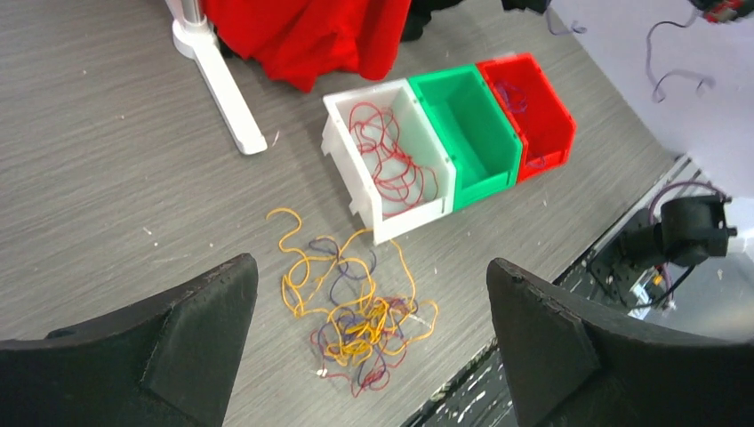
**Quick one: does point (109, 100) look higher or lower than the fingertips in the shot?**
Higher

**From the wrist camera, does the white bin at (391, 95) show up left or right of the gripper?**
Right

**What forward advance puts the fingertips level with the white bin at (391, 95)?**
36 centimeters

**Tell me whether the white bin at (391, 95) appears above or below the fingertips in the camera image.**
Above

